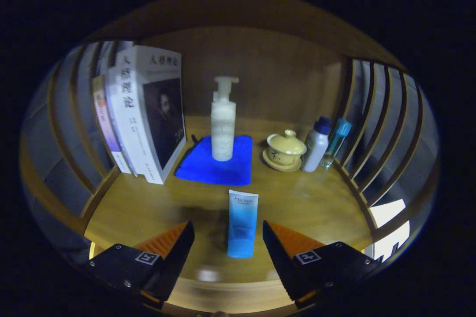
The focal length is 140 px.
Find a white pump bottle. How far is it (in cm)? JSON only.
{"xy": [222, 106], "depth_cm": 20.9}
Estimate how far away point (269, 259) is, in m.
0.14
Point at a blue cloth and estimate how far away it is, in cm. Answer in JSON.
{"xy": [202, 170], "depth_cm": 25.3}
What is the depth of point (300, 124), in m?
0.33
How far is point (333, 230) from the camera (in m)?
0.16
